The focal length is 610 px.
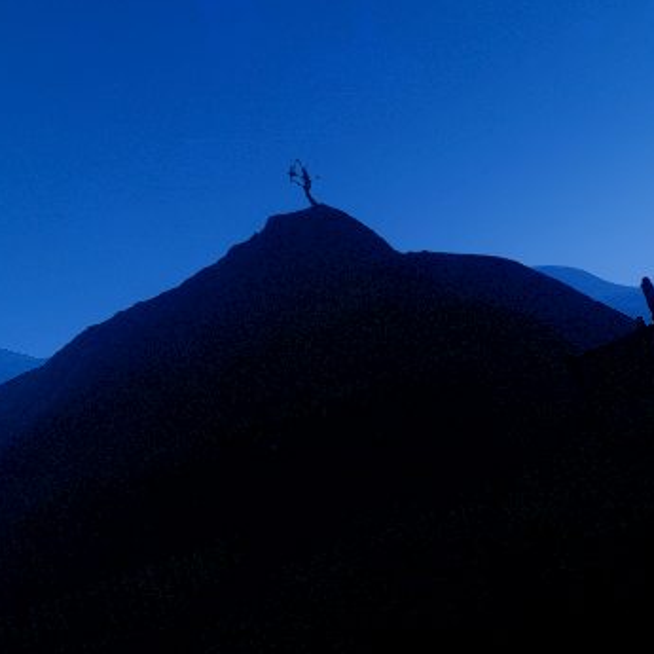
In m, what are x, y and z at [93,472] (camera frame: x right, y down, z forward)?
(-8.98, 5.73, 24.51)

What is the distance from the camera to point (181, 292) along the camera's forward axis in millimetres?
50593

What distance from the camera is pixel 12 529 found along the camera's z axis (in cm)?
1958

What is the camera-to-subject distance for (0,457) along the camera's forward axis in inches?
1290

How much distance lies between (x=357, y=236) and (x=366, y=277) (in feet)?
43.1

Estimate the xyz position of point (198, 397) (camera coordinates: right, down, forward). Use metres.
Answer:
(-4.69, 2.63, 23.10)

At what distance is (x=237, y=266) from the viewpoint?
4542 cm

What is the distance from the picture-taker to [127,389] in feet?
94.8

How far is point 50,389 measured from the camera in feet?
173

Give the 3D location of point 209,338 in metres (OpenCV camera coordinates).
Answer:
(-5.96, 0.64, 32.56)

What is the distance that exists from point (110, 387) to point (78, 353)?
69.8ft

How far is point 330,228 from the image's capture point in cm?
4360

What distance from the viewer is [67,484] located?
26.1 metres

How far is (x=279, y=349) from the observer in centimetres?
2161
